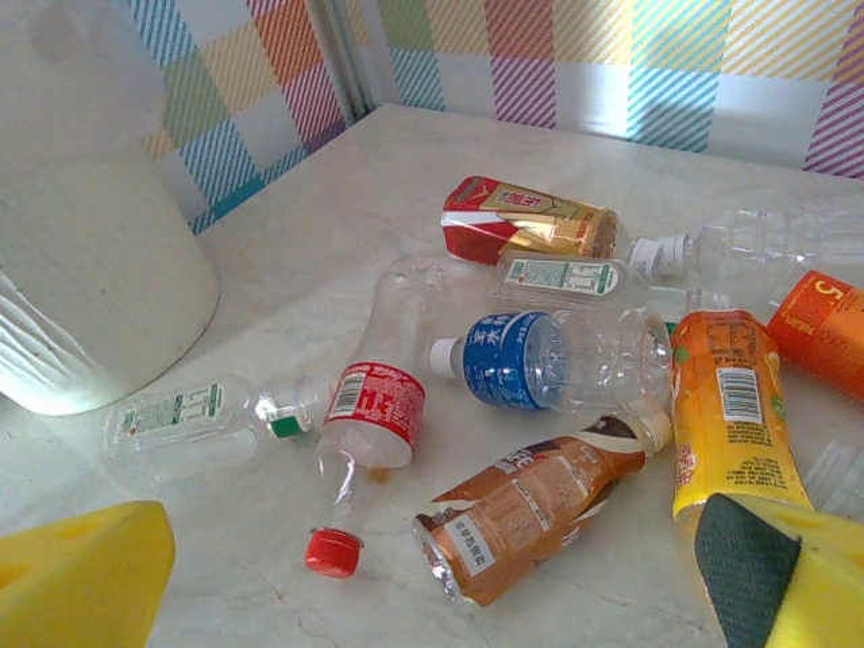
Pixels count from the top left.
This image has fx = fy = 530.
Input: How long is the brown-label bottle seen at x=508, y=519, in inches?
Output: ~5.5 inches
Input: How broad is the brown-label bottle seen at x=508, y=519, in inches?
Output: ~2.1 inches
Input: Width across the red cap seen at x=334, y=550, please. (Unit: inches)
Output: ~1.2 inches
